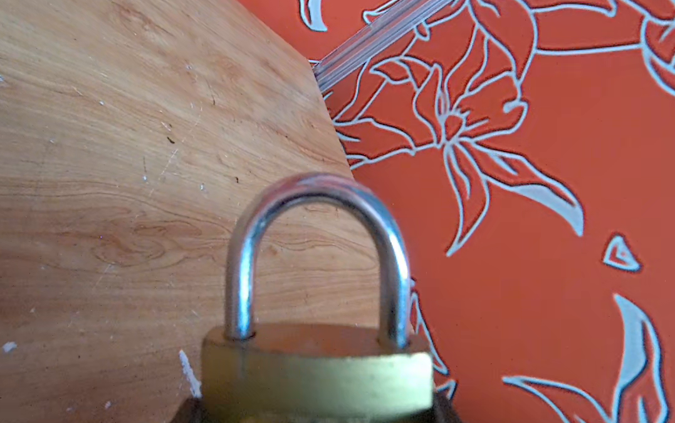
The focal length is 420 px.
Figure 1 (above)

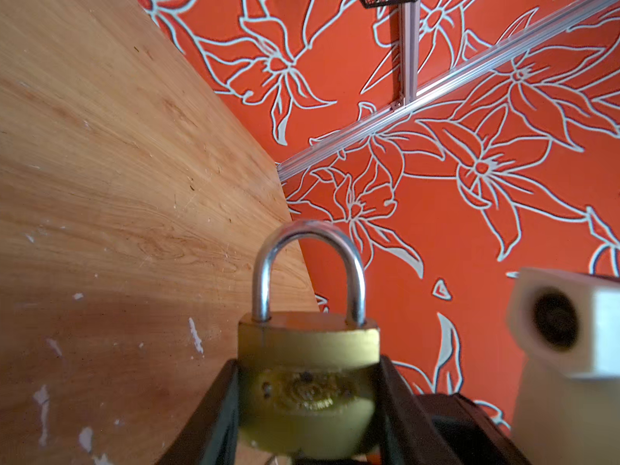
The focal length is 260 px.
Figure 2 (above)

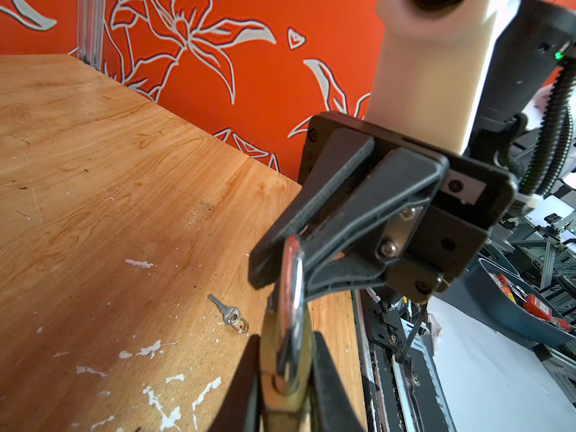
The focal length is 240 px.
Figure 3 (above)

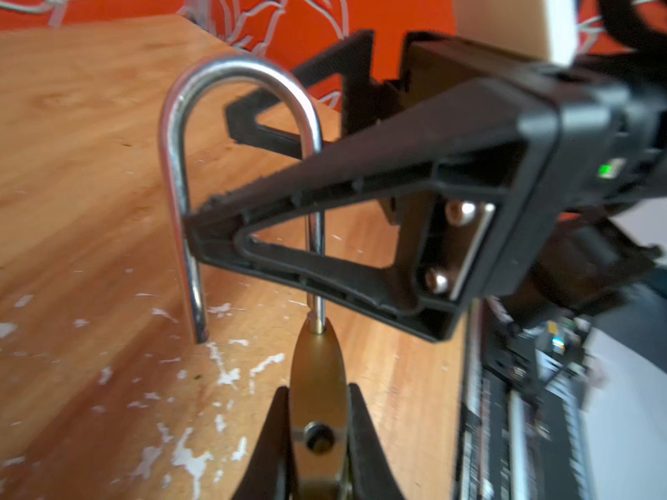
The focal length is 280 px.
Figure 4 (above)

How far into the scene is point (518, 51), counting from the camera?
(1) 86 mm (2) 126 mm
1
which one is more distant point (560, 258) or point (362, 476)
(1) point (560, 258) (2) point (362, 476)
1
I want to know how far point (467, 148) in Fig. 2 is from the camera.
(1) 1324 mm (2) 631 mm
2
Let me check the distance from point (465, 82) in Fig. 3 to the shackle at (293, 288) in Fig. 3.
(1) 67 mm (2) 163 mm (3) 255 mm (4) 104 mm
4
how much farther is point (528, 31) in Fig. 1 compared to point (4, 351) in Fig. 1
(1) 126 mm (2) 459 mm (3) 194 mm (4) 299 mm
2
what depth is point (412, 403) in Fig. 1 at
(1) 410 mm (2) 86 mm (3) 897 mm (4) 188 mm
2
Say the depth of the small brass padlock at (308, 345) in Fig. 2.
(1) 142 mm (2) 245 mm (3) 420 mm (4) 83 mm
4
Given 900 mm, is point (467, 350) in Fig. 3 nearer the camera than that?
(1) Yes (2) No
1
